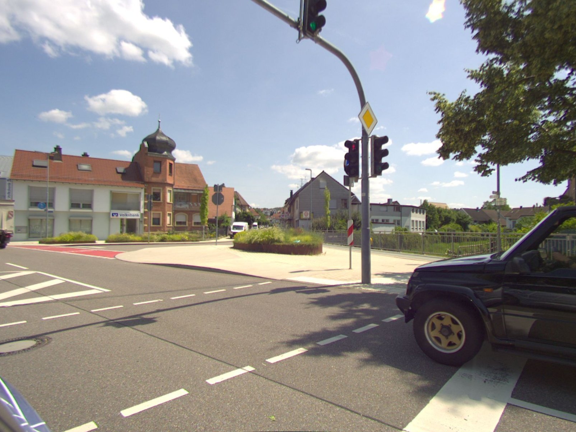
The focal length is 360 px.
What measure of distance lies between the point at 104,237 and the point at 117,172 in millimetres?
7550

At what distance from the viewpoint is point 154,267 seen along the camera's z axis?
1278 centimetres

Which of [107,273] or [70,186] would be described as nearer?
[107,273]

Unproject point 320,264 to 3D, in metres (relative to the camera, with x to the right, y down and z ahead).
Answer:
(1.20, 1.69, 13.02)

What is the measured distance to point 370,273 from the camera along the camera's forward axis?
1034 centimetres

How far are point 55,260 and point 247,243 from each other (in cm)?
844

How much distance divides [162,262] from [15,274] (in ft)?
14.5

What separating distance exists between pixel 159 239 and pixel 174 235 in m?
1.74

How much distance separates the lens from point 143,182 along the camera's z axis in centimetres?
4217

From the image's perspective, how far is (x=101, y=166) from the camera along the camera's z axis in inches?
1675

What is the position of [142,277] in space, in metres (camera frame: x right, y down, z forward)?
(-4.18, 1.70, 10.36)

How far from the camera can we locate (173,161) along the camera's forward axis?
4501 cm

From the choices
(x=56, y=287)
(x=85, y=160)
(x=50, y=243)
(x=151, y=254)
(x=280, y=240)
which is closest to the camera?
(x=56, y=287)

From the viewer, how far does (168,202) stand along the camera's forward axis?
44.5 m

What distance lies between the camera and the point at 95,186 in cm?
3936

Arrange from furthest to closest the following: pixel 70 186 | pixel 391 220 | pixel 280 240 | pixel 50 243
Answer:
pixel 391 220 → pixel 70 186 → pixel 50 243 → pixel 280 240

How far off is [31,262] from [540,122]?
60.3 feet

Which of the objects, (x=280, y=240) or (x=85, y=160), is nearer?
(x=280, y=240)

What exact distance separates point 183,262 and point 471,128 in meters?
10.5

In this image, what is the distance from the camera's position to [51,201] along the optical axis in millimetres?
37255

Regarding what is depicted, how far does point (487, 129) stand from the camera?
864 cm

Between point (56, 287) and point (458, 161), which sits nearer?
point (56, 287)

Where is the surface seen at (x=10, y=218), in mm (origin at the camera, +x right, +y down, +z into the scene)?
(-17657, 174, 23124)
